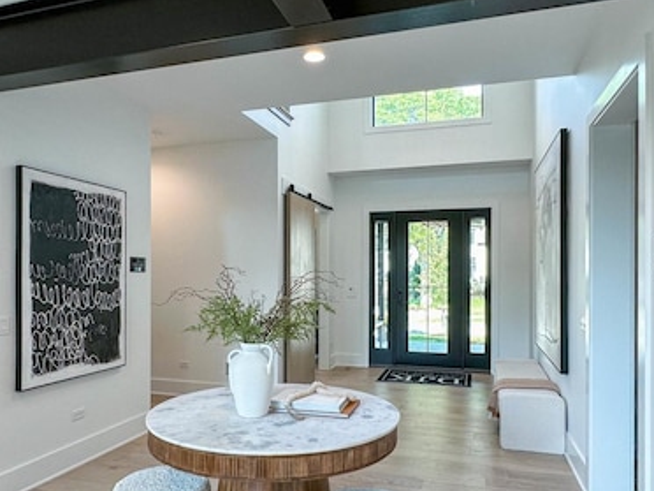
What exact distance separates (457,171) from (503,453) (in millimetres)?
4197

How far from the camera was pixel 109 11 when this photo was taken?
252cm

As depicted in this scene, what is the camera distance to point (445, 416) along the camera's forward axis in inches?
188

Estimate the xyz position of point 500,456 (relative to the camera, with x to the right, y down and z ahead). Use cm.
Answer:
(123, 151, 375)

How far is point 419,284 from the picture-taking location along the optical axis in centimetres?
732

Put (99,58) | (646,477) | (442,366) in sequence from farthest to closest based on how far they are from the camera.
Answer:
(442,366) > (99,58) > (646,477)

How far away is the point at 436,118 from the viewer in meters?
6.99

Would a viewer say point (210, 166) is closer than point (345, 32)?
No

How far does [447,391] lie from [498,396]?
1.80 meters

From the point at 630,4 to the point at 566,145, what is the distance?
161 centimetres

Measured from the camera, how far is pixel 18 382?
2.91 metres

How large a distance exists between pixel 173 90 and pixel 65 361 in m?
2.01

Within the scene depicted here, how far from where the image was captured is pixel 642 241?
2202mm

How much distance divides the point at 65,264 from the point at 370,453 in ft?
7.80

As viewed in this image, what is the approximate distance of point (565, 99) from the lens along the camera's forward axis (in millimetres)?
4045

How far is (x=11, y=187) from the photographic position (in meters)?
2.93

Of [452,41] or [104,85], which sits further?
[104,85]

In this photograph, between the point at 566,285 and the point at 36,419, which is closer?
the point at 36,419

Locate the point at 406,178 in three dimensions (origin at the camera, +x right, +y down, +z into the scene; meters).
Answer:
(1.09, -0.92, 7.41)

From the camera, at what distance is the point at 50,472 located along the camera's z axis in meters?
3.14

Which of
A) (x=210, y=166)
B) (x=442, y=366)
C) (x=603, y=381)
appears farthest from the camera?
(x=442, y=366)

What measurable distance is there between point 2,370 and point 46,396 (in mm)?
387

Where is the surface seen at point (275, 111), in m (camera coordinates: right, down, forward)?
(-0.54, -1.33, 5.28)
